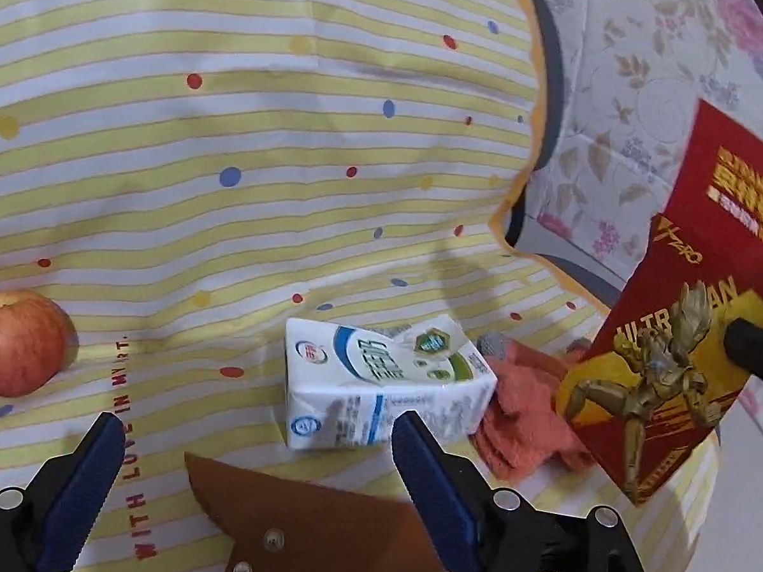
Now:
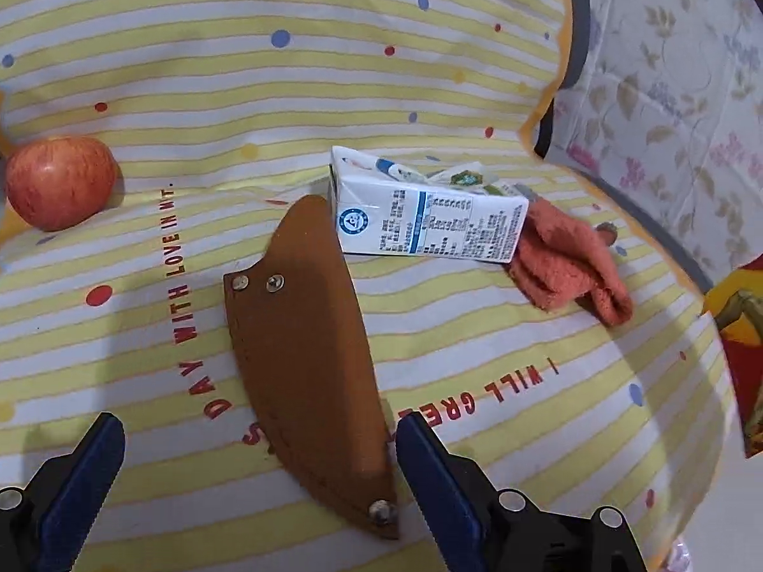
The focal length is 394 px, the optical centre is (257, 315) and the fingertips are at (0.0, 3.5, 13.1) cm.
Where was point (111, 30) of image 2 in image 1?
[43, 183]
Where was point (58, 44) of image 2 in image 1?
out of view
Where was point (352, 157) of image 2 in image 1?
[307, 337]
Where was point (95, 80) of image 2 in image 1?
[35, 237]
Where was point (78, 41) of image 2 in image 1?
[10, 195]
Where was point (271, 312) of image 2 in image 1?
[227, 527]
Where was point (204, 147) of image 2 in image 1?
[155, 302]
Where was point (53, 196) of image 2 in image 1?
[5, 374]
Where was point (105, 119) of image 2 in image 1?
[50, 274]
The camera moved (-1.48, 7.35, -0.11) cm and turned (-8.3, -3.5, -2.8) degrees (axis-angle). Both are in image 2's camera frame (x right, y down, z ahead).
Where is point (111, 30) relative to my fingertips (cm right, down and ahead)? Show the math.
In image 1: (43, 183)
Lens distortion: too large to triangulate
Estimated depth ≈ 19.4 cm
Right of the camera ≈ -9.6 cm
Down from the camera ≈ -18.6 cm
From the fingertips = (right, down, depth) − fingertips = (-9.6, -18.6, 19.4) − (0.0, 3.5, 13.1) = (-9.6, -22.1, 6.3) cm
Between the fingers? no
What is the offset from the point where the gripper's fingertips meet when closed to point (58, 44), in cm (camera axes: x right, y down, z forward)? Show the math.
In image 1: out of view, so can't triangulate
Estimated depth ≈ 18.9 cm
Right of the camera ≈ -13.1 cm
Down from the camera ≈ -17.9 cm
From the fingertips = (right, down, depth) − fingertips = (-13.1, -17.9, 18.9) − (0.0, 3.5, 13.1) = (-13.1, -21.4, 5.8) cm
Between the fingers? no
